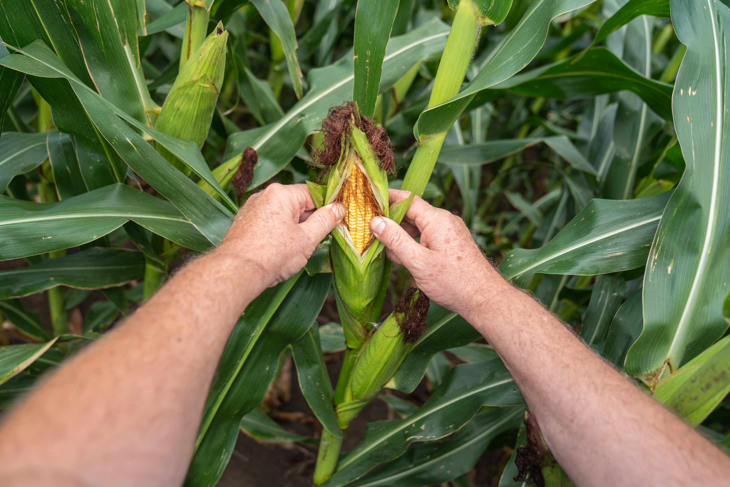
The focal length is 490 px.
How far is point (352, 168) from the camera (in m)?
0.439
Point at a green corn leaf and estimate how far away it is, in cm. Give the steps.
Location: (328, 96)
Endpoints: (227, 158), (444, 24)
Span in the image = √((444 - 227)² + (158 - 24)²) = 255 px
True span ≈ 31.4 cm
Depth = focal length × true span / span in the image = 490 × 31.4 / 255 = 60.3 cm
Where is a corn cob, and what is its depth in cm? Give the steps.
Location: (360, 201)
Endpoints: (352, 104), (358, 347)
Span in the image = √((358 - 352)² + (347 - 104)²) = 243 px
True span ≈ 22.5 cm
Depth = focal length × true span / span in the image = 490 × 22.5 / 243 = 45.4 cm
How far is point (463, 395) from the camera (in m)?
0.556
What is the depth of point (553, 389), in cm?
38.7
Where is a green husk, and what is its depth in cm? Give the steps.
Location: (342, 250)
Endpoints: (353, 120), (358, 348)
Span in the image = √((358 - 353)² + (348 - 120)²) = 228 px
True span ≈ 21.2 cm
Depth = focal length × true span / span in the image = 490 × 21.2 / 228 = 45.6 cm
